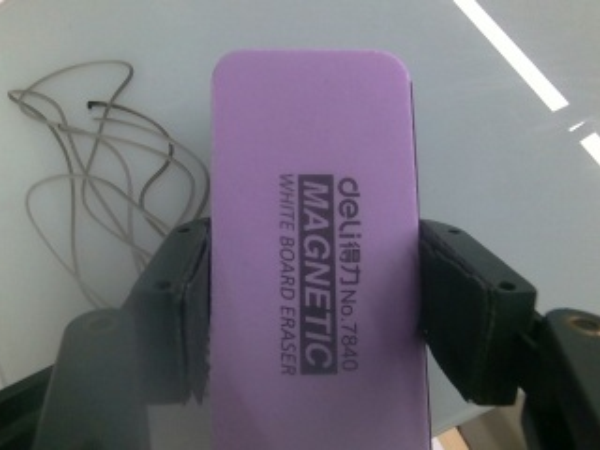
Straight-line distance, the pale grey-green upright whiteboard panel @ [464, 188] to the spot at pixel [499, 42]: five centimetres.
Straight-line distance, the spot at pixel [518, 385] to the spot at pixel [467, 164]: seven centimetres.
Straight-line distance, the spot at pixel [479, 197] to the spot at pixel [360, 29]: seven centimetres.
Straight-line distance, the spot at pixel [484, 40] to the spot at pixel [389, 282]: nine centimetres.
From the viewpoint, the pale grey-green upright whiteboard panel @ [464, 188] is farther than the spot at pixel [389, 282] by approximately four centimetres.
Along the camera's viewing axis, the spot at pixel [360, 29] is fourteen centimetres out.
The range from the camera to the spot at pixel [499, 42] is thirteen centimetres.
